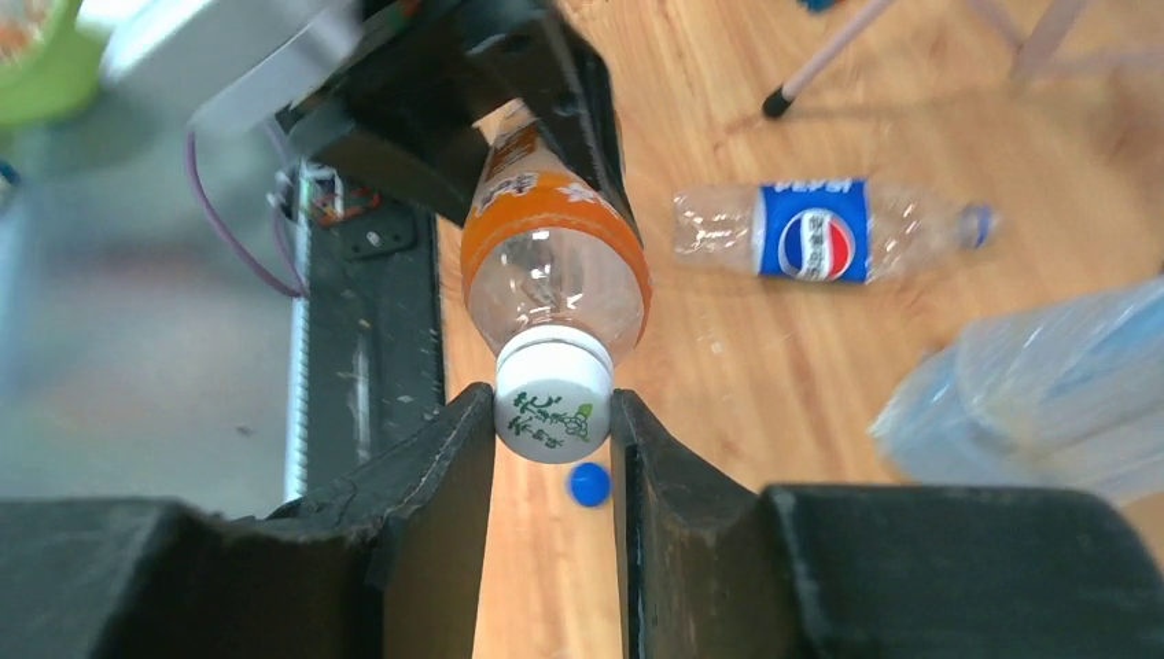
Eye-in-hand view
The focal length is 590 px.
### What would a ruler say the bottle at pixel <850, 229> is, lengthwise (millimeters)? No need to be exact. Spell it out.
Two hundred seventeen millimetres

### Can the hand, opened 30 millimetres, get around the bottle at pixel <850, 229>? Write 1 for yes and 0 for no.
0

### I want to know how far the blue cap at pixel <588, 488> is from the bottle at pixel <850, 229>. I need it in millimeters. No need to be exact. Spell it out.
Two hundred sixty millimetres

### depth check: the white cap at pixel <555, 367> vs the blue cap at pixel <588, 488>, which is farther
The blue cap

